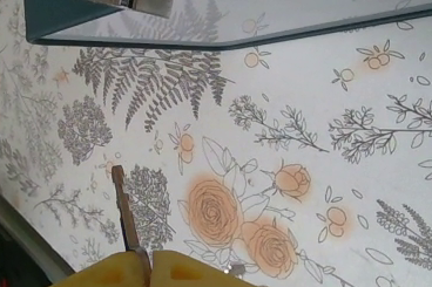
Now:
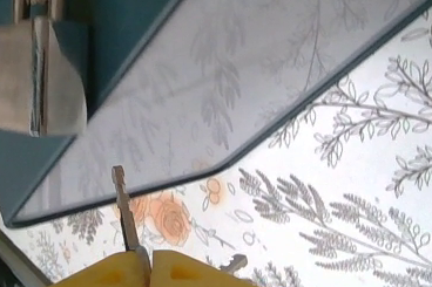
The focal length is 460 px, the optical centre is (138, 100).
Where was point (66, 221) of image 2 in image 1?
hidden
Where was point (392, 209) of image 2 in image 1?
out of view
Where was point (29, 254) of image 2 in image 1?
[71, 262]
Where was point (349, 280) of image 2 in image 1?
out of view
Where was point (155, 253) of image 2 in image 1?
on the gripper
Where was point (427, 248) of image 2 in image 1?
out of view
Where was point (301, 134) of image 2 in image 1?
out of view
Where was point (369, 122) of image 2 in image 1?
out of view
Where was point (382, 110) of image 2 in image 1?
out of view
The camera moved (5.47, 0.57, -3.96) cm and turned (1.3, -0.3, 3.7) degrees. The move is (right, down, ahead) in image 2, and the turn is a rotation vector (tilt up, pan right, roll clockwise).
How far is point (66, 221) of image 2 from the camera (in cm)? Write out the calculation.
Same point in image 1: hidden, so can't triangulate
Depth by eye: about 36.5 cm
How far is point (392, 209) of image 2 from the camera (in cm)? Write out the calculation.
Same point in image 1: out of view, so can't triangulate
Depth by eye: about 17.7 cm
